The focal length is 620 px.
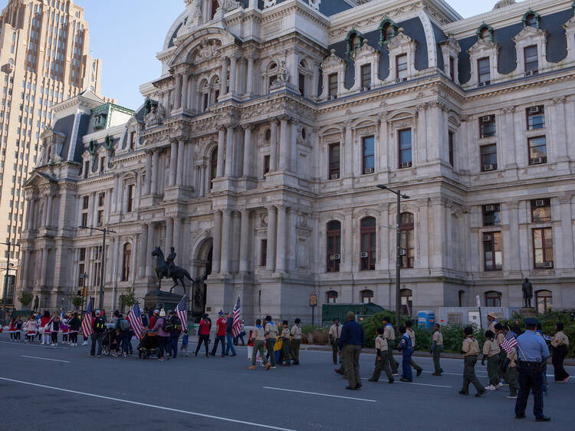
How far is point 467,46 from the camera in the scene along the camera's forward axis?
157 ft

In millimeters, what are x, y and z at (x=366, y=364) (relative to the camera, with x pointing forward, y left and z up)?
(23750, -3026, -5742)

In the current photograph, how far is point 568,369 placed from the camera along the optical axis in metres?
24.1

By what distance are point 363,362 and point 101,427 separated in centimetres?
1604

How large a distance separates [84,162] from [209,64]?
105 ft

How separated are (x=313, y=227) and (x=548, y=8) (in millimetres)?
23573

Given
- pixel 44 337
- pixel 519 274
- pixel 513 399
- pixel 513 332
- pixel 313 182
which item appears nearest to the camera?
pixel 513 399

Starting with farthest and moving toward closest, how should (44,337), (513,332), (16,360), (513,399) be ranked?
(44,337), (16,360), (513,332), (513,399)

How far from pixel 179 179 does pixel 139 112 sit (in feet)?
72.0

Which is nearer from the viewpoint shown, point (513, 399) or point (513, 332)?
point (513, 399)

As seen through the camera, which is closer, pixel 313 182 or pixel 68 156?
pixel 313 182

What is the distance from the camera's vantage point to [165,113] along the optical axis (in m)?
59.2

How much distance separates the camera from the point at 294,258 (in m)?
46.8

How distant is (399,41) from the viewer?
46688 millimetres

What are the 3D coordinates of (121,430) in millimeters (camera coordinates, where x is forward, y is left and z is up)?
(10000, 2691, -3487)

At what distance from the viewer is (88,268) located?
74375mm

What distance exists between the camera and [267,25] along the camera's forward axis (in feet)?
170

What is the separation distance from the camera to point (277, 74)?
49219mm

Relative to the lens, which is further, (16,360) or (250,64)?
(250,64)

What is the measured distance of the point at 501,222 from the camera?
4338 cm

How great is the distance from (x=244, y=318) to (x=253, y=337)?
24404mm

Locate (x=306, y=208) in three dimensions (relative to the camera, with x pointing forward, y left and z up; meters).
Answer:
(48.25, -1.47, 0.57)

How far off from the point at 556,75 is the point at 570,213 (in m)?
9.50
